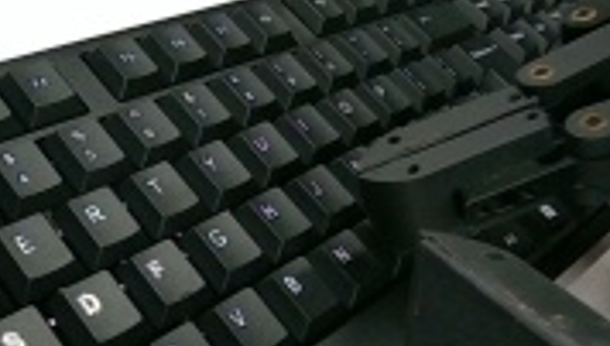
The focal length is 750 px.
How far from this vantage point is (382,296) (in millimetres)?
195

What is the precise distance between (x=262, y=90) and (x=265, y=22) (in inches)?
1.34

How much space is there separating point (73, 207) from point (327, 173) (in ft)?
0.245

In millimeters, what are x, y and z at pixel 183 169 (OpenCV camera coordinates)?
(-31, -1, 189)

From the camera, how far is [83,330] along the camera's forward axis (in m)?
0.144

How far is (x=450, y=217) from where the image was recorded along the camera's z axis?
0.186 metres

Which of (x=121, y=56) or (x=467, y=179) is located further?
(x=121, y=56)

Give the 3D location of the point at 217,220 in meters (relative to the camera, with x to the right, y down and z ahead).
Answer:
(-0.021, 0.011, 0.179)

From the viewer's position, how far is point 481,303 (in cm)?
9.1

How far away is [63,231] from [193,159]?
0.041m

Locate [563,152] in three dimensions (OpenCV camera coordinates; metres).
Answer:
(0.054, -0.004, 0.177)

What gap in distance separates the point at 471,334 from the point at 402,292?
0.102 m

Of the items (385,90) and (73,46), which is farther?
(385,90)

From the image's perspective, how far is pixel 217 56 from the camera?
0.223m

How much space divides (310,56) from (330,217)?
6.4 cm

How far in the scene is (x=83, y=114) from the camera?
18.6 cm

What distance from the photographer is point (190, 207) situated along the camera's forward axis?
0.177 m

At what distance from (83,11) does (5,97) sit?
0.250ft

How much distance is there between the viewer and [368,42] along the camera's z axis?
0.260 m

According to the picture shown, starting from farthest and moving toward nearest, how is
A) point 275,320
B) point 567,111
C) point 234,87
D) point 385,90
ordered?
1. point 385,90
2. point 234,87
3. point 567,111
4. point 275,320

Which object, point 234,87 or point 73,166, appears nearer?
point 73,166

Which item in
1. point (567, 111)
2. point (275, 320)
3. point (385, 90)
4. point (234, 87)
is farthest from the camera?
point (385, 90)

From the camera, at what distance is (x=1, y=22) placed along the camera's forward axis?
224mm
